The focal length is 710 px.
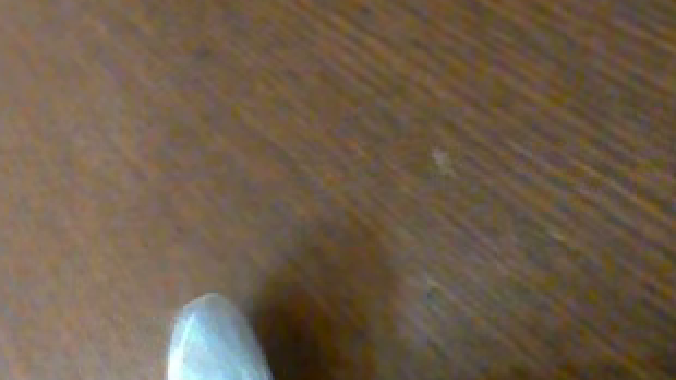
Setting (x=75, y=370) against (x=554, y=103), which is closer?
(x=554, y=103)

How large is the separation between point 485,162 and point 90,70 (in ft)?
0.268

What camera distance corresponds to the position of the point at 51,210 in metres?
0.140

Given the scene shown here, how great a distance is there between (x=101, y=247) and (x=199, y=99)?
3.8 cm

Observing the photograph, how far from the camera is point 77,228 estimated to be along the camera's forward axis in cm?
13.4

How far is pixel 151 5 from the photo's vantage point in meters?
0.118

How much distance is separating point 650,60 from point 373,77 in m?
0.032

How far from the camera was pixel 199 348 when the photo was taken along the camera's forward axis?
110 mm

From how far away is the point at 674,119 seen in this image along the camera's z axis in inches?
2.70

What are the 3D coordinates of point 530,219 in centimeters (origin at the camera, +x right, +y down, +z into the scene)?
(2.1, 0.3, 7.7)

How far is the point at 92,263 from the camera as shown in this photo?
13.1 cm

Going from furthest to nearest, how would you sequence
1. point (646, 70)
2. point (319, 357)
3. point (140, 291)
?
point (140, 291)
point (319, 357)
point (646, 70)

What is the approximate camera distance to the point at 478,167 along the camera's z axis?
0.081m

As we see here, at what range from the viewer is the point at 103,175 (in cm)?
12.8

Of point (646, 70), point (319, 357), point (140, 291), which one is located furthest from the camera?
point (140, 291)

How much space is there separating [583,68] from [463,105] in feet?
0.045

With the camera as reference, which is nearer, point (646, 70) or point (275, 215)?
point (646, 70)

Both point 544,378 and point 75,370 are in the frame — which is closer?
point 544,378

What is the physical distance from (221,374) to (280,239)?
0.079 feet

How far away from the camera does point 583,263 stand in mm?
74

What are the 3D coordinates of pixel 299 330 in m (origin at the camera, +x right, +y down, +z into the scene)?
(-0.005, 0.020, 0.098)

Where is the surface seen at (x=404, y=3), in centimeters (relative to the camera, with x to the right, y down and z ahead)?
(0.8, -2.2, 8.7)
